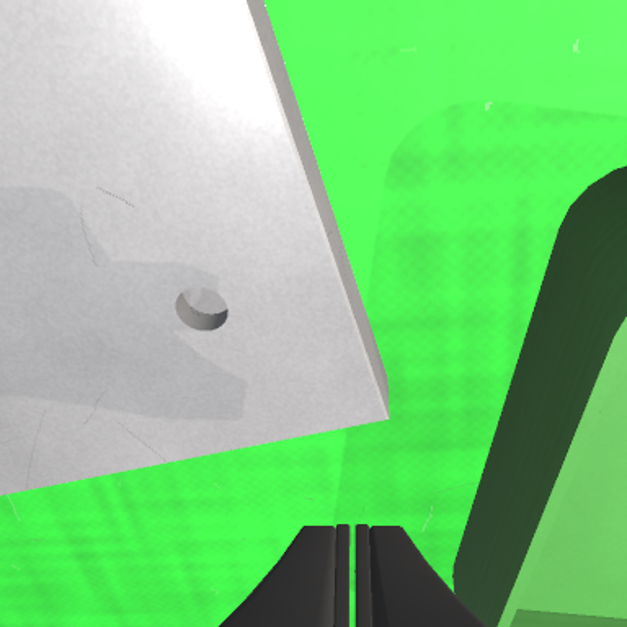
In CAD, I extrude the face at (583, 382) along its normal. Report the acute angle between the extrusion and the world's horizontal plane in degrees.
0
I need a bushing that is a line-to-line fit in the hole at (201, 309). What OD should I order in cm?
0.9
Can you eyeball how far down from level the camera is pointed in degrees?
56
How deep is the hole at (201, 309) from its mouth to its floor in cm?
0.5
